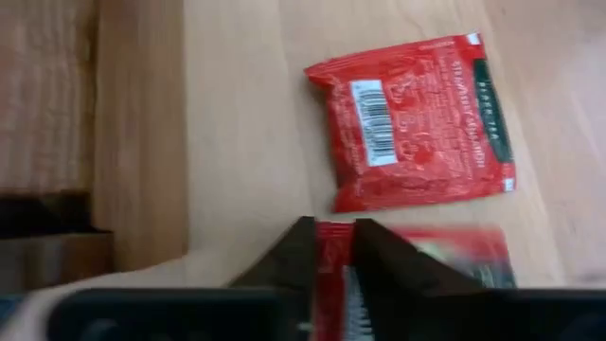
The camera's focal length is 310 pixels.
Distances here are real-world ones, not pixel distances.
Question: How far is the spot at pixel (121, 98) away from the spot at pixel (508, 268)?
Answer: 0.129 metres

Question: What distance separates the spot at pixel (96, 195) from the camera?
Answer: 0.081 metres

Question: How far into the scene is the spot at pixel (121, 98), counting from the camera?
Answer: 0.082 metres

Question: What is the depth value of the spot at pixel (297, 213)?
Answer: 0.090 metres

